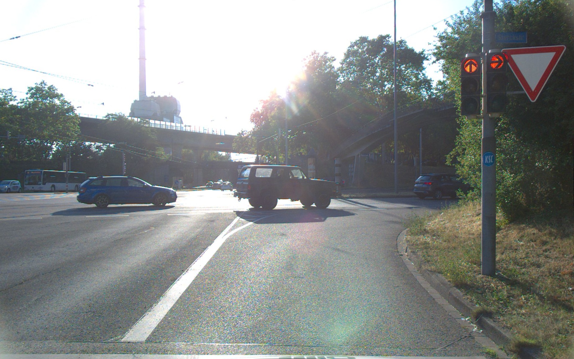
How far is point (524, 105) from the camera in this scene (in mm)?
9633

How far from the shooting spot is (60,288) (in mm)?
6633

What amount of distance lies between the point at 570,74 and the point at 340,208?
47.2ft

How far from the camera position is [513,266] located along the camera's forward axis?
7321 millimetres

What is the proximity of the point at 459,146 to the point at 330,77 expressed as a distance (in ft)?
217

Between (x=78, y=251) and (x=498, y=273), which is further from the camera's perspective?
(x=78, y=251)

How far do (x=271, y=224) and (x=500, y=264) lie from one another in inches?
339

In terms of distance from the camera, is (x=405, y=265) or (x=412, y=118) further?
(x=412, y=118)

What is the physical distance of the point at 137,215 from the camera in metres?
18.5

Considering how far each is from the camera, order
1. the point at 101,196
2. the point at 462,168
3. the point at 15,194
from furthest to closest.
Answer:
the point at 15,194, the point at 101,196, the point at 462,168

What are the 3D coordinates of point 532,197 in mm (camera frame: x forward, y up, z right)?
(11050, -444, 5515)

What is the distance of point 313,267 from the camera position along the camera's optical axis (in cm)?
816

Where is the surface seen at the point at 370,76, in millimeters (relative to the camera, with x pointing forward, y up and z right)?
(74112, 14651, 12042)

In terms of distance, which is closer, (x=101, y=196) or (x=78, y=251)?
(x=78, y=251)

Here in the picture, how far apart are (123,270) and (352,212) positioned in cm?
1321

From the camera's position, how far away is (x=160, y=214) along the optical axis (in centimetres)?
1921

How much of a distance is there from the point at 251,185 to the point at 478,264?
14668 millimetres

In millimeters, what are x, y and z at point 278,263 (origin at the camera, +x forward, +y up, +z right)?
(8615, -1469, -239)

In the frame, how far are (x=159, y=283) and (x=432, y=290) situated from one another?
387cm

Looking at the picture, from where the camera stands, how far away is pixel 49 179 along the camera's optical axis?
213 ft

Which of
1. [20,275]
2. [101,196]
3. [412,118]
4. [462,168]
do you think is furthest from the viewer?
[412,118]

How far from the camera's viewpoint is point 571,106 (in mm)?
8847

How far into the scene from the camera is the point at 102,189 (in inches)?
896
